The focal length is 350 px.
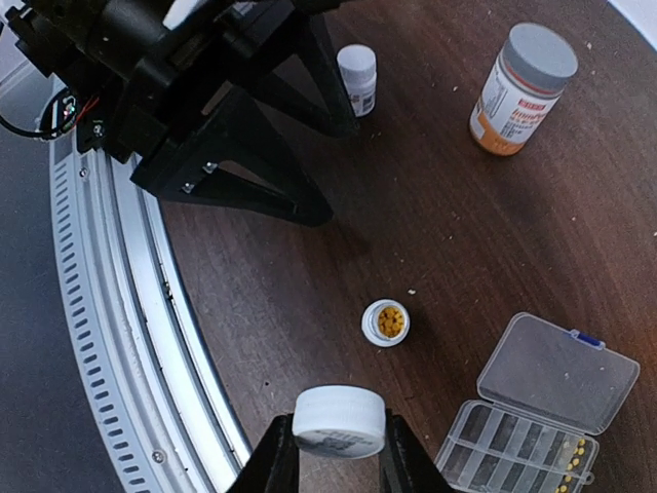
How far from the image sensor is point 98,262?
0.861 feet

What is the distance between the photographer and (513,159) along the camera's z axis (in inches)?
10.63

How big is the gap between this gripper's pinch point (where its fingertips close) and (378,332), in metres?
0.105

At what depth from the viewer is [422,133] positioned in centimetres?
28.1

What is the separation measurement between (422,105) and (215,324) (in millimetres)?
252

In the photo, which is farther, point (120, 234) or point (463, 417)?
point (120, 234)

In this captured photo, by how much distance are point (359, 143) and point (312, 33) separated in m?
0.140

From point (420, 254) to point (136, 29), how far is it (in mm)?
224

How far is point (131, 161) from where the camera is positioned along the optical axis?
29.1cm

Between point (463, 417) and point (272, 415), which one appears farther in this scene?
point (272, 415)

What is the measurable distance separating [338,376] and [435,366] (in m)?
0.069

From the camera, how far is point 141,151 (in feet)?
0.378

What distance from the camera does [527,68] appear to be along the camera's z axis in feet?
0.576

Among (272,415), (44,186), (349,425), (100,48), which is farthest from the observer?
(44,186)

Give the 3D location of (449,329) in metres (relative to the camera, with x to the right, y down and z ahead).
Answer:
(0.083, 0.061, 0.236)

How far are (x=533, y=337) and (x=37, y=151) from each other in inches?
21.57

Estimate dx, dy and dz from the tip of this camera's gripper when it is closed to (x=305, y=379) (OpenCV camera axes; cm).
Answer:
(-2.1, 4.0, 14.0)

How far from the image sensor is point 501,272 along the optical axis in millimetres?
245

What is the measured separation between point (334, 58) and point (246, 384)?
0.716 feet

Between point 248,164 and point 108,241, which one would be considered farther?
point 108,241

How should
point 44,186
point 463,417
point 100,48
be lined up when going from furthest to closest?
point 44,186 > point 463,417 > point 100,48

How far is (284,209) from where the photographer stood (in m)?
0.156

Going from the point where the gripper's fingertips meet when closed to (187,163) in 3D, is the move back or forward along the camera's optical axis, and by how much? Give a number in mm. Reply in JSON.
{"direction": "forward", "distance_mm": 25}

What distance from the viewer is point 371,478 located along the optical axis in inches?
8.23

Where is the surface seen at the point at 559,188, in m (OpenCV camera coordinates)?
(0.200, -0.049, 0.261)

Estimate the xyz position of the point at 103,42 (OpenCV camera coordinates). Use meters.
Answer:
(-0.089, -0.078, 0.099)

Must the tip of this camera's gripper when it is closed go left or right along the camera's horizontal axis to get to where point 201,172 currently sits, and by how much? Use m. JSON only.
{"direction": "left", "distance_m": 0.051}
